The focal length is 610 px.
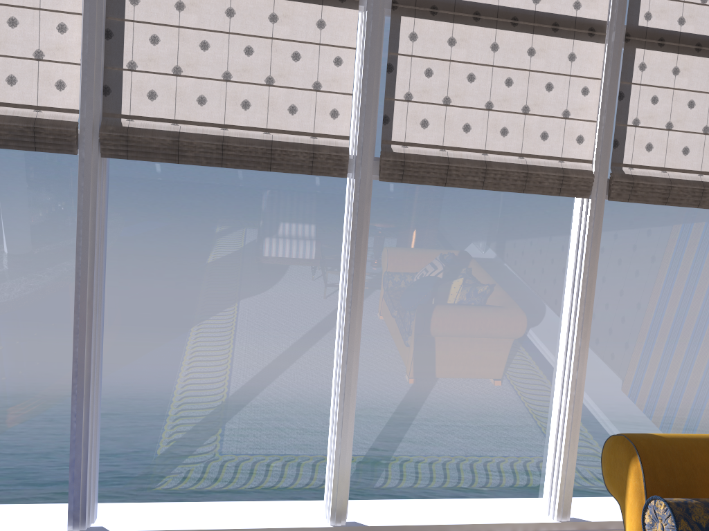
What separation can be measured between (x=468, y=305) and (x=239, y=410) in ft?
34.3

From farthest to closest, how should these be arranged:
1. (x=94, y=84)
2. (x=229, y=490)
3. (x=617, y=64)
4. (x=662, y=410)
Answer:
1. (x=662, y=410)
2. (x=229, y=490)
3. (x=617, y=64)
4. (x=94, y=84)

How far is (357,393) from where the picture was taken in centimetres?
2525

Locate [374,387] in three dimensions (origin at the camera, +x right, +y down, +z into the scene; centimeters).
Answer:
(30, 478, 2540)

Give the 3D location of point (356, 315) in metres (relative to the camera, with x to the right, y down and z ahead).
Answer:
(-0.07, 0.26, 3.65)

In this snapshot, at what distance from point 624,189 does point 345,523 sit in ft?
8.94

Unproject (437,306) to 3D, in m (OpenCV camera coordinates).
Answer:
(2.98, 1.49, 26.34)

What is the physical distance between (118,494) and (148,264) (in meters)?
8.66

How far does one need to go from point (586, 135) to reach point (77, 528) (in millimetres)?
3811

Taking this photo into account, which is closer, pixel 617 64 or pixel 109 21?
pixel 109 21

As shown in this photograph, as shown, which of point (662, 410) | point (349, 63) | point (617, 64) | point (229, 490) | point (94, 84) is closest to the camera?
point (94, 84)

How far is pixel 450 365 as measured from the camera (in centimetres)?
2609

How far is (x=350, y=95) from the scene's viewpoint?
3.54m

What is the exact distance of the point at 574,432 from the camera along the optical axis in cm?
399

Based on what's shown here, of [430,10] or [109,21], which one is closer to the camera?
[109,21]

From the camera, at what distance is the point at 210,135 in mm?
3405

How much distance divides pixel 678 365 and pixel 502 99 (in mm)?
26014

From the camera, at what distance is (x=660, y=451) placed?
237cm

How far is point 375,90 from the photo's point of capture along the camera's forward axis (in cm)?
355

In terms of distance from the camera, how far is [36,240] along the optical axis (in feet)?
73.6

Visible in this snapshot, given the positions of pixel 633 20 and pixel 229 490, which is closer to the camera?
pixel 633 20

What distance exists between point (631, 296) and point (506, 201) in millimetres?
6800

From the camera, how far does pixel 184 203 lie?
2491 cm
